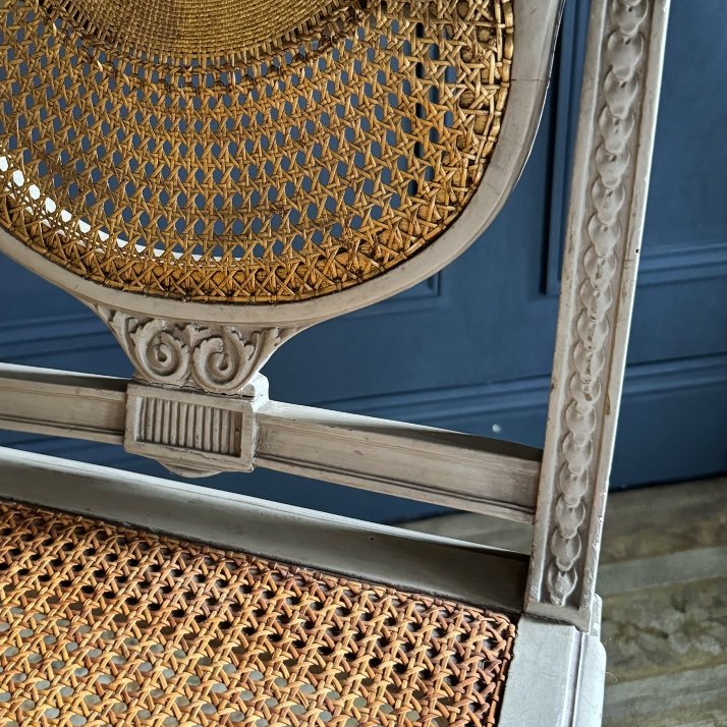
Need depth of the fluted carved block at pixel 194,428 from the camera. [millimeters] Number only.
1012
Tell me the actual length of the fluted carved block at pixel 194,428. [millimeters] Number only.
79
From the image, estimate how long the carved scroll ornament at pixel 194,349 really is. [millimeters] Number only.
93
